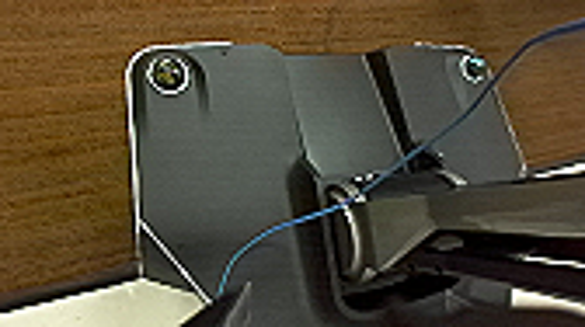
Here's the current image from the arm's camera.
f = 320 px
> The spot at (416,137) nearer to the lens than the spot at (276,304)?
No.
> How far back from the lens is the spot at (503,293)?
Approx. 0.498 metres.
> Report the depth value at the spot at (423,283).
Approx. 0.445 metres.
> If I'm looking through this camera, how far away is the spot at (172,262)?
Approx. 0.378 metres.
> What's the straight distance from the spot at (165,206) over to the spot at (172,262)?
Approx. 0.068 metres.
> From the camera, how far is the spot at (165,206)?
Approx. 0.392 metres.
